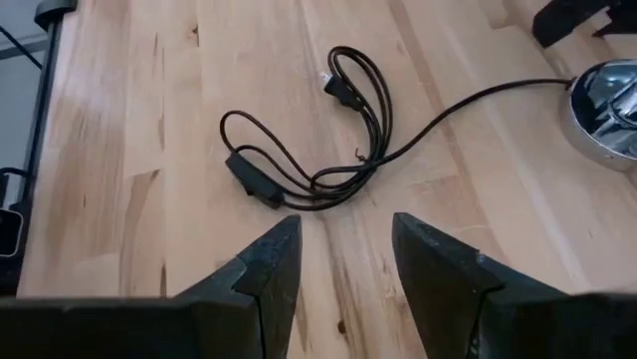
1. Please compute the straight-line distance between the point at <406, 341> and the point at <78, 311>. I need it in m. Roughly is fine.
0.24 metres
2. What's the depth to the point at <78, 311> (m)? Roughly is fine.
0.04 metres
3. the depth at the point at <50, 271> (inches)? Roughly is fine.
11 inches
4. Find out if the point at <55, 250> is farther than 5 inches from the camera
yes
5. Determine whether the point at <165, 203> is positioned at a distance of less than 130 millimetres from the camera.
no
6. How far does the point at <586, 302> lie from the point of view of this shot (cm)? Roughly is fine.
4 centimetres
